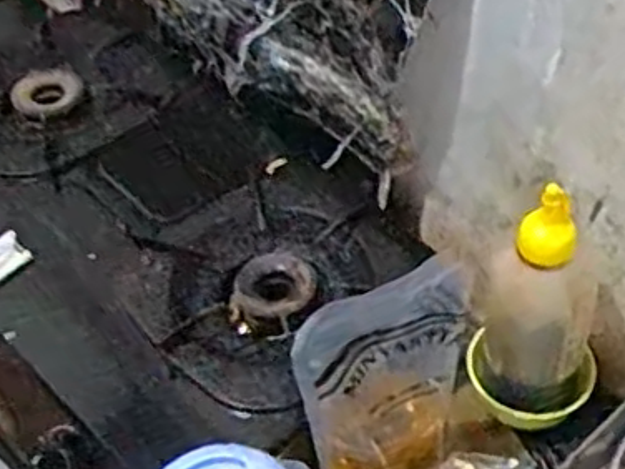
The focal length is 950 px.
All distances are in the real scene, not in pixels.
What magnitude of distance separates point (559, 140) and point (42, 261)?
432 mm

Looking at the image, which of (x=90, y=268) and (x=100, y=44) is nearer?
(x=90, y=268)

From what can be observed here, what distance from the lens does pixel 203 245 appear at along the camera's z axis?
82.4cm

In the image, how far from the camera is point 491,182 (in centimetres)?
81.6

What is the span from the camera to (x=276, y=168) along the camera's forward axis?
0.87 metres

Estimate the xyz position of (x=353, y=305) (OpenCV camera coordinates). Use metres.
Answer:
(0.026, 0.045, 0.605)

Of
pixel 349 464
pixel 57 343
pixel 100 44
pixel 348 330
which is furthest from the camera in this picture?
pixel 100 44

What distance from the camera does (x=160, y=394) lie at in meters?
0.76

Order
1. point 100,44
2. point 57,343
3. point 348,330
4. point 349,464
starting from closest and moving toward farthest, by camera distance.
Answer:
point 348,330, point 349,464, point 57,343, point 100,44

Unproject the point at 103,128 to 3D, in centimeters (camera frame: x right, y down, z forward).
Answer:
(-19.4, -9.8, 93.5)

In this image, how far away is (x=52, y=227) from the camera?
84.0cm

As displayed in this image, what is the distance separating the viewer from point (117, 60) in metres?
1.01

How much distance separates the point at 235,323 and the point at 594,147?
317 mm

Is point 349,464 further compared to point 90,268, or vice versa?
point 90,268

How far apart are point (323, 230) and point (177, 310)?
13.6cm

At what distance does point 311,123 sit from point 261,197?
0.11 m

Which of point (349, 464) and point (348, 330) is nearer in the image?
point (348, 330)

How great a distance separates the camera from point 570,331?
2.332 ft

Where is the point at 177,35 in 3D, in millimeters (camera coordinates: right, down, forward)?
(-132, -197, 985)

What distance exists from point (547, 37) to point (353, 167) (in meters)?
0.26

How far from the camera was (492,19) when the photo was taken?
0.71 metres

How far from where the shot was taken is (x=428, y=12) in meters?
0.73

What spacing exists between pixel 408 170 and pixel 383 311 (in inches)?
10.18
